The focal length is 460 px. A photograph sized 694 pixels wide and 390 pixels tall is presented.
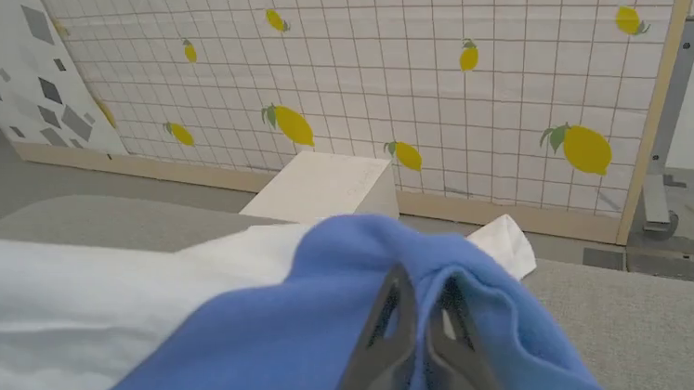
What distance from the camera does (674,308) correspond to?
0.287 meters

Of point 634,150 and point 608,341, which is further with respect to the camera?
point 634,150

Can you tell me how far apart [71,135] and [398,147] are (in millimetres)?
1012

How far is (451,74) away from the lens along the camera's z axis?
77.7 cm

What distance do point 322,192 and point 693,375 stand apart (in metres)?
0.709

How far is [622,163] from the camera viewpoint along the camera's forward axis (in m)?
0.716

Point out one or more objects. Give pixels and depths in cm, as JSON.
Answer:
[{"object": "lemon-patterned grid panel", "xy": [405, 45], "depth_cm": 78.8}]

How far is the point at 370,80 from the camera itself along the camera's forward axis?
0.857 metres

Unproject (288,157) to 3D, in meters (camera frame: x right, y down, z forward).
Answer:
(-0.130, -0.083, 1.076)

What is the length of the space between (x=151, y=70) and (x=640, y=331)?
1.104m

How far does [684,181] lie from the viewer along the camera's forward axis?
0.854 meters

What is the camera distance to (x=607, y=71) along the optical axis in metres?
0.654

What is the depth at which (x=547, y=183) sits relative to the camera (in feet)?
2.629

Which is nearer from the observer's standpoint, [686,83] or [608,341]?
[608,341]

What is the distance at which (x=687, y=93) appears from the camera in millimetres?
751

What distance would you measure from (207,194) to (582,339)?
1.112 metres

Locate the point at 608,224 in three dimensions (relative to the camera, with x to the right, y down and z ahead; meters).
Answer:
(0.480, 0.052, 0.785)

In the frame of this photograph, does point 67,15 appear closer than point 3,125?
Yes
